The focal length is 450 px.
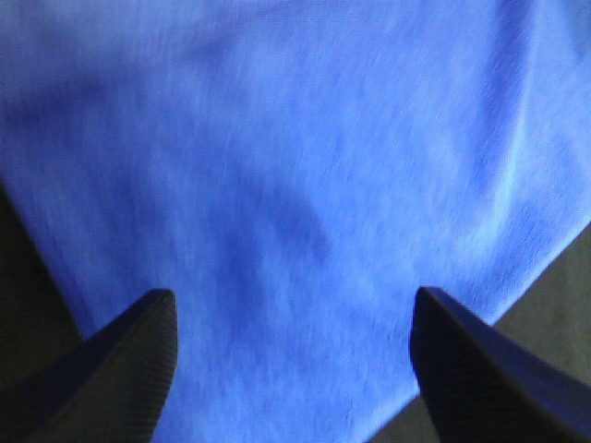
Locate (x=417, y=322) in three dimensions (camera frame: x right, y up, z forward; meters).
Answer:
(0.031, -0.031, 0.116)

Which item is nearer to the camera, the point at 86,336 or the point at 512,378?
the point at 512,378

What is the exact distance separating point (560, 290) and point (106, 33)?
0.261 m

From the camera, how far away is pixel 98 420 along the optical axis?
7.5 cm

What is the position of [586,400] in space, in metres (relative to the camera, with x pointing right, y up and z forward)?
(0.045, -0.030, 0.070)

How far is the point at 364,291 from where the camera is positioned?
18.6 centimetres

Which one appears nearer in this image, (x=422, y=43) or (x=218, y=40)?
(x=218, y=40)

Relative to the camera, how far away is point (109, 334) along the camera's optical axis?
0.091m

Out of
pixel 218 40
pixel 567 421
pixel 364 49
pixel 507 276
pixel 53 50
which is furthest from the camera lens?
pixel 507 276

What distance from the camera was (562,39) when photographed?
0.868 feet

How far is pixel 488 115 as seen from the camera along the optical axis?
9.02 inches

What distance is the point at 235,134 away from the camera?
157 mm

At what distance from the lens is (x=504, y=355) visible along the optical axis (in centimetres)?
8.5

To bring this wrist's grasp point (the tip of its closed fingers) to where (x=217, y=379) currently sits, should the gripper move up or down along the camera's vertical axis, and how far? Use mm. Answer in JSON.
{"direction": "down", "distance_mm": 27}

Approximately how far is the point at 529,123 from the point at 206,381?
0.685ft

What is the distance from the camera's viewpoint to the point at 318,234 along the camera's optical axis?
0.174 metres

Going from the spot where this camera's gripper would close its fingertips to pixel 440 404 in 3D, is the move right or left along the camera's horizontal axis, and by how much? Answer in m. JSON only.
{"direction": "right", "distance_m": 0.033}

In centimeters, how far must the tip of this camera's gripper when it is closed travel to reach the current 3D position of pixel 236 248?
4.3

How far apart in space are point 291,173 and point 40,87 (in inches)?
3.27

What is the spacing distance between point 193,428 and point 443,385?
0.284 ft

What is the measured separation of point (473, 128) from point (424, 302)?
138 mm

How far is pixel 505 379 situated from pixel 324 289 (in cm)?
10.2

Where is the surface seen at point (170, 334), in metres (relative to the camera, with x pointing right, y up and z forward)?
(-0.030, -0.033, 0.113)

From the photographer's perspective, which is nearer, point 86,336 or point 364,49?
point 86,336

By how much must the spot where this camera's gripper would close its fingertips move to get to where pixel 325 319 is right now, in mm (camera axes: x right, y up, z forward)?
(12, -14, 55)

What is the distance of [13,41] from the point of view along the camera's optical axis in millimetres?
124

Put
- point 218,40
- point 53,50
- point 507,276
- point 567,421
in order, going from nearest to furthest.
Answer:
point 567,421
point 53,50
point 218,40
point 507,276
